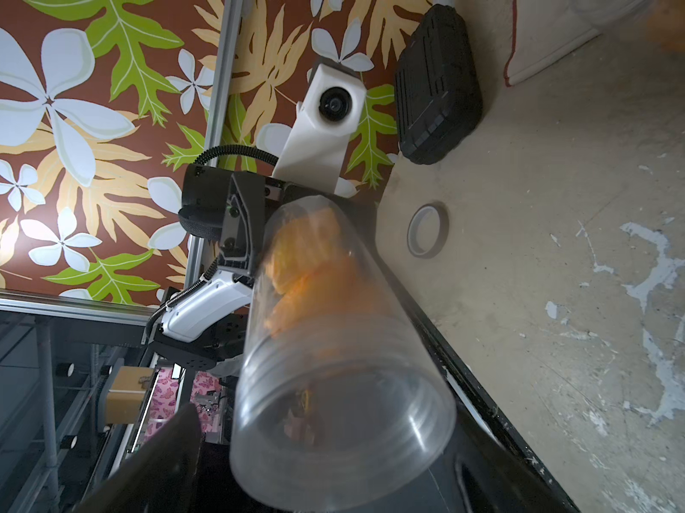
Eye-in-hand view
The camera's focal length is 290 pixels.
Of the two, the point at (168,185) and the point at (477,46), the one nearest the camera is the point at (477,46).
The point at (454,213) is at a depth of 486 mm.
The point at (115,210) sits 589 mm from the camera.
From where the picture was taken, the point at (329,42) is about 590 mm away.
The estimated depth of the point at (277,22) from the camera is 547 mm.
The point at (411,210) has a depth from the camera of 595 mm.
